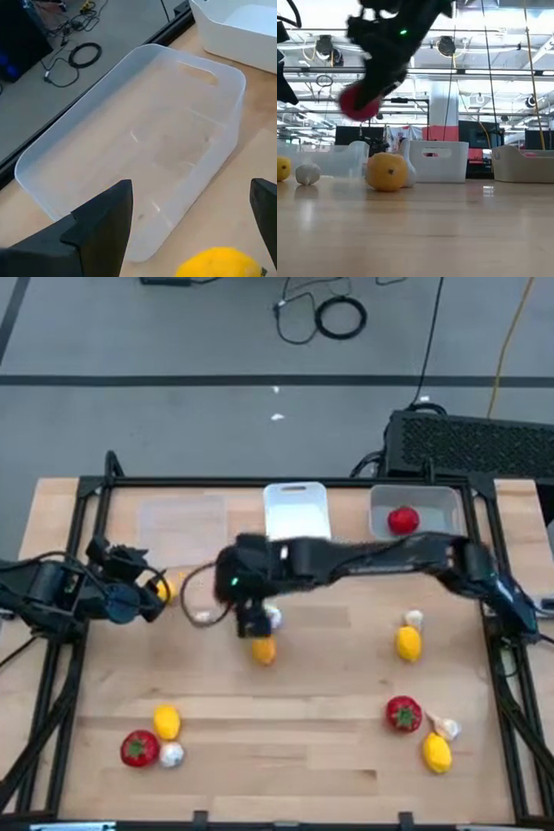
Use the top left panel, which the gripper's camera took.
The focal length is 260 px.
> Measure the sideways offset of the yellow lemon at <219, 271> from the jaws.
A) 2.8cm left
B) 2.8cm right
B
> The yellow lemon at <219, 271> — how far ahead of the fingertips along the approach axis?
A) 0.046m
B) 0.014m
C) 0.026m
A
